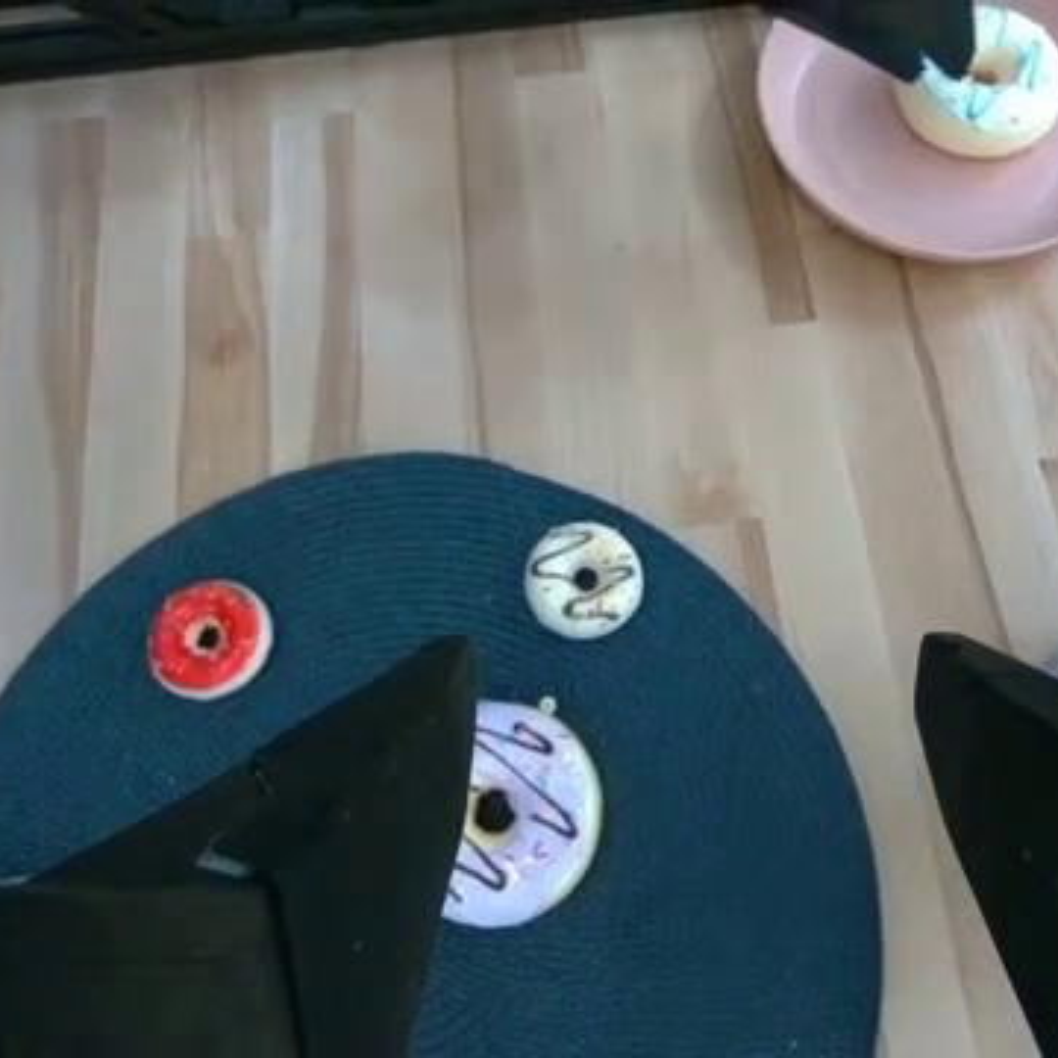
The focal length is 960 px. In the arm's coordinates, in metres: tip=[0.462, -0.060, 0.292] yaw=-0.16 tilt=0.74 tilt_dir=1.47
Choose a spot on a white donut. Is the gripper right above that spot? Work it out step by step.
White donut: pixel (583, 559)
Going straight down, the gripper lands at: (691, 840)
Error right in the picture ≈ -0.044 m
Error up in the picture ≈ 0.111 m
Picture right, in the arm's axes = (cos(yaw), sin(yaw)) = (cos(-0.16), sin(-0.16)) = (0.987, -0.159)
Picture up, in the arm's axes = (-sin(yaw), cos(yaw)) = (0.159, 0.987)
Move = error right × picture right + error up × picture up = -0.044 × (0.987, -0.159) + 0.111 × (0.159, 0.987) = (-0.026, 0.117) m
New position = tip + move = (0.462, -0.060) + (-0.026, 0.117) = (0.436, 0.057) m
Distance to move = √((-0.026)² + 0.117²) = 0.120 m
Lined up (within 0.02 m)? 0.120 ≥ 0.02, so no
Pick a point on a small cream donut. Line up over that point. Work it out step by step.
Small cream donut: pixel (980, 116)
Going straight down, the gripper lands at: (691, 840)
Error right in the picture ≈ 0.145 m
Error up in the picture ≈ 0.331 m
Picture right, in the arm's axes = (cos(yaw), sin(yaw)) = (cos(-0.16), sin(-0.16)) = (0.987, -0.159)
Picture up, in the arm's axes = (-sin(yaw), cos(yaw)) = (0.159, 0.987)
Move = error right × picture right + error up × picture up = 0.145 × (0.987, -0.159) + 0.331 × (0.159, 0.987) = (0.196, 0.304) m
New position = tip + move = (0.462, -0.060) + (0.196, 0.304) = (0.658, 0.244) m
Distance to move = √(0.196² + 0.304²) = 0.362 m
Lined up to begin with (within 0.02 m)? 0.362 ≥ 0.02, so no
